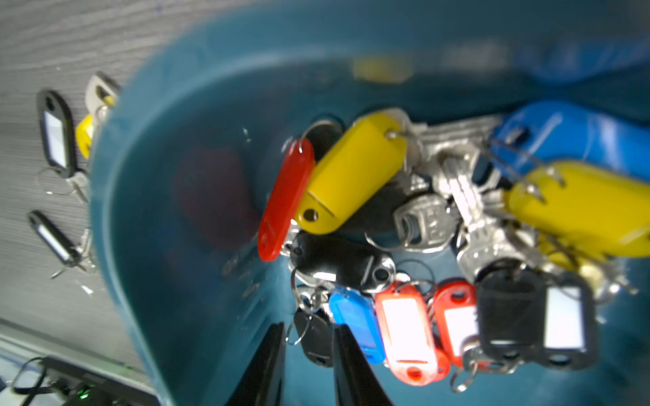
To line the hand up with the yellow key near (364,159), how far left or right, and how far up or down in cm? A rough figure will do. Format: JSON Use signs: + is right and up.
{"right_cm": 1, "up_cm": 7}
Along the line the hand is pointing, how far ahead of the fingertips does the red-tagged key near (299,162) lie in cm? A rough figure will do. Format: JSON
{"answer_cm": 1}
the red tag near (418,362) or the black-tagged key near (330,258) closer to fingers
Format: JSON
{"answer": "black-tagged key"}
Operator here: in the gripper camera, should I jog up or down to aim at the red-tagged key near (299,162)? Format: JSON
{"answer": "up"}
